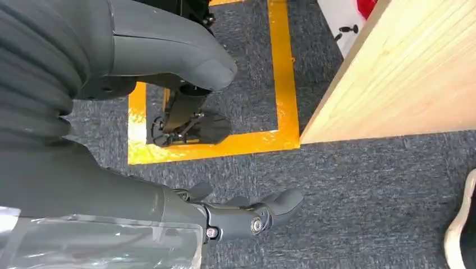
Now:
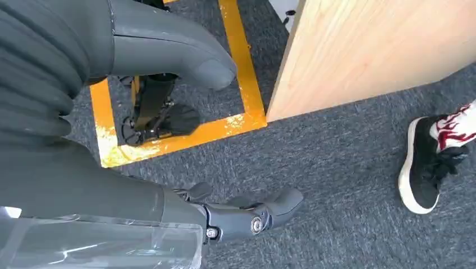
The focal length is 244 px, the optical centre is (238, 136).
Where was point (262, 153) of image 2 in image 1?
[290, 176]
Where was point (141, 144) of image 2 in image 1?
[167, 146]
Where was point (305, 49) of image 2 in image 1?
[357, 84]
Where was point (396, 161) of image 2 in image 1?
[444, 213]
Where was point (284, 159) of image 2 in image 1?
[312, 186]
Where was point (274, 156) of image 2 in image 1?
[302, 181]
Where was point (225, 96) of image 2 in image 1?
[260, 109]
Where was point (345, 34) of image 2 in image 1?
[410, 73]
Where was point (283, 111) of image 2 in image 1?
[321, 135]
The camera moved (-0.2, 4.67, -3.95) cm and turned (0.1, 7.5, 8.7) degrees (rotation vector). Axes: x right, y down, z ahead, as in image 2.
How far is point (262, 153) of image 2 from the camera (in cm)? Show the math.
In image 1: (290, 176)
Lens distortion: small
With the camera's turn undone = (290, 176) rotated by (-0.1, -7.5, -8.7) degrees = (263, 170)
Disparity in y = 170 - 153 = 17 px
Pixels from centre = 170 - 136 = 34 px
Depth = (focal length * move down - pixels from centre * move ahead) / disparity = (244 * 4.67 - 34 * (-3.95)) / 17 = (1139.48 - (-134.3)) / 17 = 1273.78 / 17 = 74.9 cm
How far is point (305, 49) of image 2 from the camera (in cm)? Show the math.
In image 1: (357, 84)
Lens distortion: small
With the camera's turn undone = (357, 84) rotated by (-0.1, -7.5, -8.7) degrees = (311, 73)
Disparity in y = 73 - 49 = 24 px
Pixels from centre = 73 - 136 = -63 px
Depth = (focal length * move down - pixels from centre * move ahead) / disparity = (244 * 4.67 - (-63) * (-3.95)) / 24 = (1139.48 - 248.85) / 24 = 890.63 / 24 = 37.1 cm
